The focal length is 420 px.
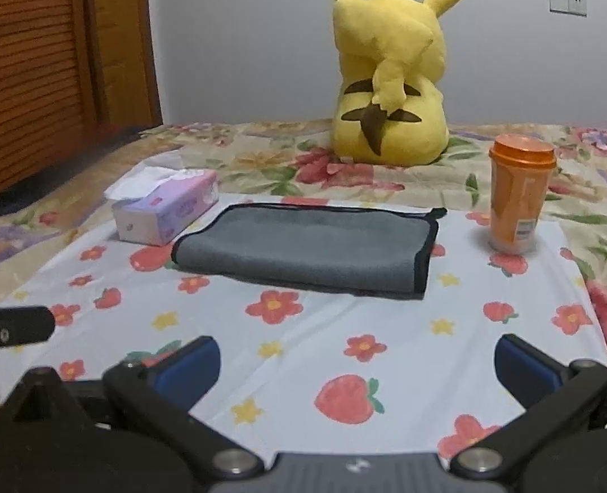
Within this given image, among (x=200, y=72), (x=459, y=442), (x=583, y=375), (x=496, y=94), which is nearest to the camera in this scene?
(x=583, y=375)

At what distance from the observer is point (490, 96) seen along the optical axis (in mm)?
1580

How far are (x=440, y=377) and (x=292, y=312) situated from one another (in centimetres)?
16.2

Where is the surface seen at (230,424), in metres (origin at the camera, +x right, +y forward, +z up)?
(-0.059, 0.296, -0.135)

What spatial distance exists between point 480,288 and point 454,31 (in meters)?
1.500

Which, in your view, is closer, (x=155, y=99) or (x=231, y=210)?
(x=231, y=210)

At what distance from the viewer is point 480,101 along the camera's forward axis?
1608 millimetres

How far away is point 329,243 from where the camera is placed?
500 millimetres

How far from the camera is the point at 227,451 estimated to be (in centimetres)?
6.0

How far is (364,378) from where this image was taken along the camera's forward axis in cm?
32.5

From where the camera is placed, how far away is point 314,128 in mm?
1081

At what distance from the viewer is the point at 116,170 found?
87.5 cm

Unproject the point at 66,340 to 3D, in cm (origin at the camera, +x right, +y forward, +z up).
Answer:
(-25.8, 39.0, -10.0)

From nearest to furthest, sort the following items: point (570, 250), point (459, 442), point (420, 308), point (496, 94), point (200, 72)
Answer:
point (459, 442), point (420, 308), point (570, 250), point (496, 94), point (200, 72)

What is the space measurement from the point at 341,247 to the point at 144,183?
1.035 feet

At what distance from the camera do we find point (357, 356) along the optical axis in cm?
35.0

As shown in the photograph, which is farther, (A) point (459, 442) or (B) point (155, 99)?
(B) point (155, 99)

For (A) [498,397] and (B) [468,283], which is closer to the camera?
(A) [498,397]

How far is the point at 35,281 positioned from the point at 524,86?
180.7cm

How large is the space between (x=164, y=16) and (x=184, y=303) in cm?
197.2

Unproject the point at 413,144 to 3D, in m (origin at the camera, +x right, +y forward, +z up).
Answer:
(0.210, 0.772, 0.199)

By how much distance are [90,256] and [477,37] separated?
1.638m

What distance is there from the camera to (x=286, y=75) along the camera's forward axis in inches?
71.93
